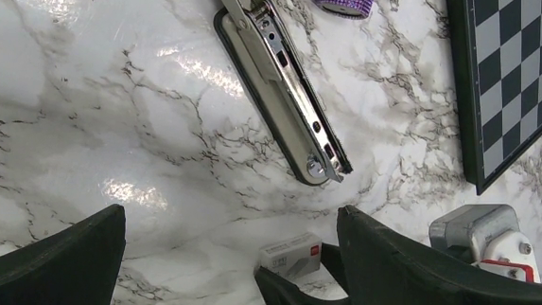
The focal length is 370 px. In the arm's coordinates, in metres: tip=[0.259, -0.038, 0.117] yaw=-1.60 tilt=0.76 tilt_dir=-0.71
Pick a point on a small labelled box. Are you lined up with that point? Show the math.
Small labelled box: at (294, 258)
Going straight down, the gripper lands at: (152, 152)
Gap right in the image ~ 0.107 m
Gap up in the image ~ -0.102 m
Image right, in the arm's axes = (cos(yaw), sin(yaw)) = (cos(-1.60), sin(-1.60)) = (-0.029, -1.000)
Image up, in the arm's axes = (-sin(yaw), cos(yaw)) = (1.000, -0.029)
Move = gap right * image right + gap up * image up = 0.107 * (-0.029, -1.000) + (-0.102) * (1.000, -0.029) = (-0.105, -0.104) m
New position = tip + move = (0.259, -0.038) + (-0.105, -0.104) = (0.154, -0.142) m
Distance to move = sqrt((-0.105)**2 + (-0.104)**2) = 0.148 m
Lined up (within 0.02 m)? 0.148 >= 0.02, so no
